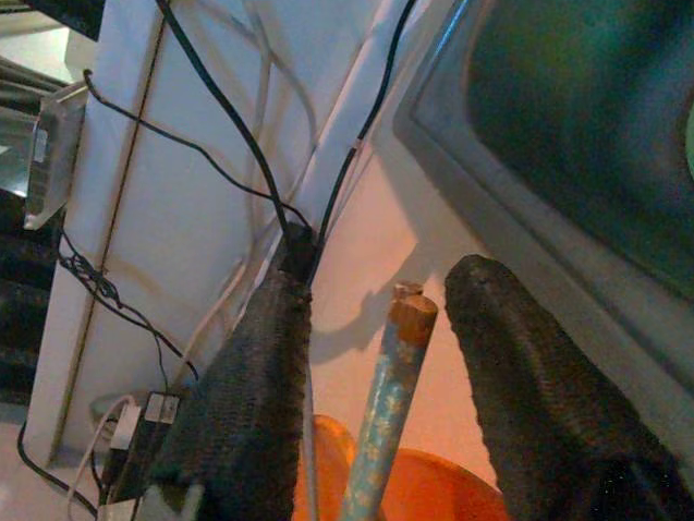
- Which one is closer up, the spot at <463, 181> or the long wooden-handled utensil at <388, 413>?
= long wooden-handled utensil at <388, 413>
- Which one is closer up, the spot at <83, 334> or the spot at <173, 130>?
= spot at <173, 130>
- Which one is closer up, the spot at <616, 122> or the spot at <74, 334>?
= spot at <616, 122>
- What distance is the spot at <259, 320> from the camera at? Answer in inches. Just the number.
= 3.1
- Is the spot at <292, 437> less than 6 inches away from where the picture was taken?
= yes
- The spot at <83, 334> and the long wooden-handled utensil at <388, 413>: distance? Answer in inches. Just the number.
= 20.2
